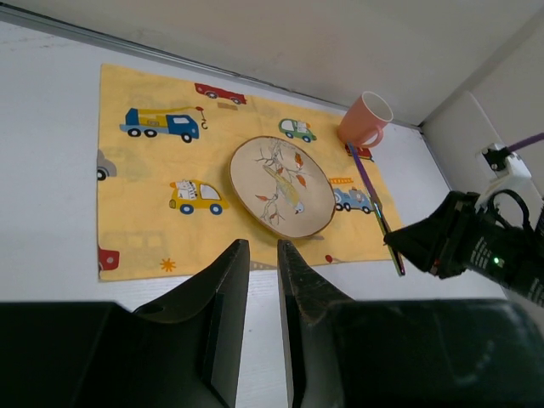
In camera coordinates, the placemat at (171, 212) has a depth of 18 inches.
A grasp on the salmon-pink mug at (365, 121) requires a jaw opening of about 3 inches.
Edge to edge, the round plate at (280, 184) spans 8 inches.
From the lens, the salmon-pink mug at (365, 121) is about 27 inches away.
